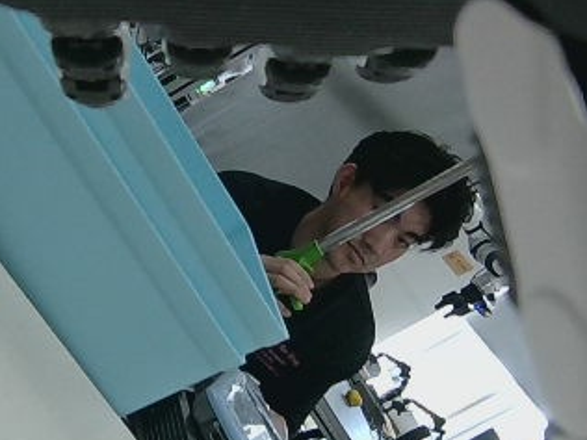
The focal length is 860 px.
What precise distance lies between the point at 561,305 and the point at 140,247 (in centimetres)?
43.2

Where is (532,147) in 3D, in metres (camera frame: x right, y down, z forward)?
(0.021, -0.006, 0.080)

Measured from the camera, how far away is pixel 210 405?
2.539 ft

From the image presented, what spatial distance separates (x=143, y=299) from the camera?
0.512m

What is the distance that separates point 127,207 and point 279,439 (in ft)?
1.593

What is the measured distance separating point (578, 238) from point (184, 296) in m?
0.444

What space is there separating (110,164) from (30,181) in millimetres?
48

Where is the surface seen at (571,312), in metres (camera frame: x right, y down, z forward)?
(0.026, 0.009, 0.084)

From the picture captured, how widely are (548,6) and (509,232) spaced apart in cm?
2.2

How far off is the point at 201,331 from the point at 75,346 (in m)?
0.079

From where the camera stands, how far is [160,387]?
1.752 ft

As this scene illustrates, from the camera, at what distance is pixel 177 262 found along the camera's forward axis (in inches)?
19.95

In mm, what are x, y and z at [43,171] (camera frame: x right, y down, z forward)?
(-142, -28, 480)

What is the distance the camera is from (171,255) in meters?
0.503

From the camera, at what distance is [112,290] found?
19.99 inches

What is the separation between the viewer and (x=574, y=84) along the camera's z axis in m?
0.076

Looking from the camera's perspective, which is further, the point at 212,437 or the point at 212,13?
the point at 212,437

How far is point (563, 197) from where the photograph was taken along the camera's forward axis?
0.262ft

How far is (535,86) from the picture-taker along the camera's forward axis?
0.257 ft
